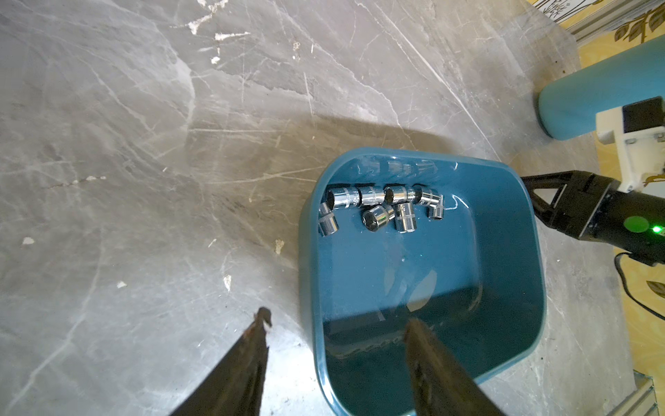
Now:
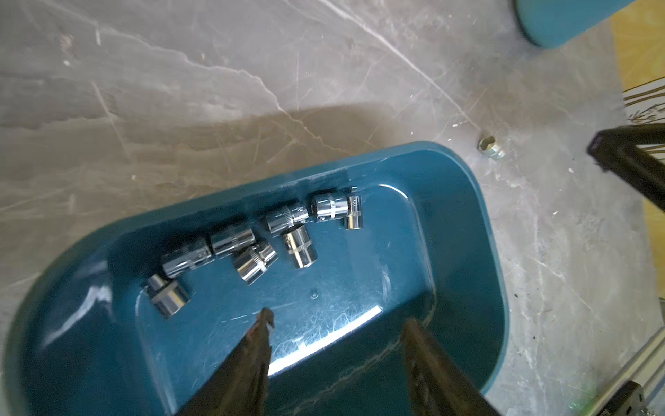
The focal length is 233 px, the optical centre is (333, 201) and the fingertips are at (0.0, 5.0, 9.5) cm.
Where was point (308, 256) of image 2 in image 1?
[411, 224]
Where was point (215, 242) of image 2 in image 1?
[363, 193]
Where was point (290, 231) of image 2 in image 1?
[402, 203]
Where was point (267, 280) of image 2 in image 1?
[382, 234]
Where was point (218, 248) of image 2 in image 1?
[364, 198]
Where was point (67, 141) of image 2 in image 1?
[284, 102]
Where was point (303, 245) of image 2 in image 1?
[410, 215]
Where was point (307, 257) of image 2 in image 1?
[411, 224]
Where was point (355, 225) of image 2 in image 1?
[439, 215]
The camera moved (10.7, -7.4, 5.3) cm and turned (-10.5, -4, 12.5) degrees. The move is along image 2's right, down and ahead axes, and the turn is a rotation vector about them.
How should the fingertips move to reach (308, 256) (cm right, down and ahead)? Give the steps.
Match in image 1: (411, 224)
Lens distortion: small
With the camera's turn undone = (411, 224) rotated by (10.5, 4, -12.5) degrees = (428, 162)
Parallax in x = 428 - 308 = 120 px
Pixels from centre = 428 - 333 = 95 px
Depth = (focal length * move right - pixels from centre * move ahead) / parallax = (233 * 10.7 - 95 * 5.3) / 120 = (2493.1 - 503.5) / 120 = 1989.6 / 120 = 16.6 cm
Right of the camera: about -1.8 cm
Down from the camera: about 3.7 cm
From the fingertips = (right, down, depth) - fingertips = (-1.8, 3.7, 16.6) - (0.0, 5.0, 9.5) = (-1.8, -1.3, 7.1) cm
Would closing now pinch that exact spot? no
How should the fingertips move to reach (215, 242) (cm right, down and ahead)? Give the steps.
Match in image 1: (363, 193)
Lens distortion: small
With the camera's turn undone = (363, 193) rotated by (10.5, 4, -12.5) degrees = (373, 141)
Parallax in x = 373 - 215 = 158 px
Pixels from centre = 373 - 333 = 40 px
Depth = (focal length * move right - pixels from centre * move ahead) / parallax = (233 * 10.7 - 40 * 5.3) / 158 = (2493.1 - 212) / 158 = 2281.1 / 158 = 14.4 cm
Right of the camera = (x - centre x) * depth / focal length = (215 - 333) * 14.4 / 233 = -7.3 cm
Down from the camera = (y - centre y) * depth / focal length = (242 - 201) * 14.4 / 233 = 2.5 cm
From the fingertips = (right, down, depth) - fingertips = (-7.3, 2.5, 14.4) - (0.0, 5.0, 9.5) = (-7.3, -2.5, 4.9) cm
Would closing now pinch that exact spot? no
